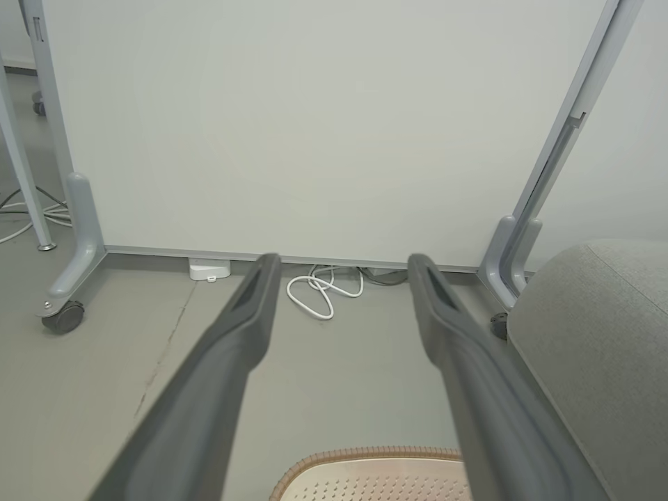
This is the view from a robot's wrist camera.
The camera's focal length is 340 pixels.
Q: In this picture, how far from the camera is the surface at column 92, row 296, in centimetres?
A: I'd say 74.5 cm.
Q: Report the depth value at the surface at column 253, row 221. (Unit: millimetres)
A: It's roughly 765 mm from the lens.
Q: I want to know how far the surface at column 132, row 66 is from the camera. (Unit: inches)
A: Somewhere near 22.8 in.
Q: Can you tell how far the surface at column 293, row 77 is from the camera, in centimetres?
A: Estimated at 60.5 cm.
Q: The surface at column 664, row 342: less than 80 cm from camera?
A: Yes
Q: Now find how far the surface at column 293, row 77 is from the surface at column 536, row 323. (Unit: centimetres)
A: Approximately 61.0 cm.
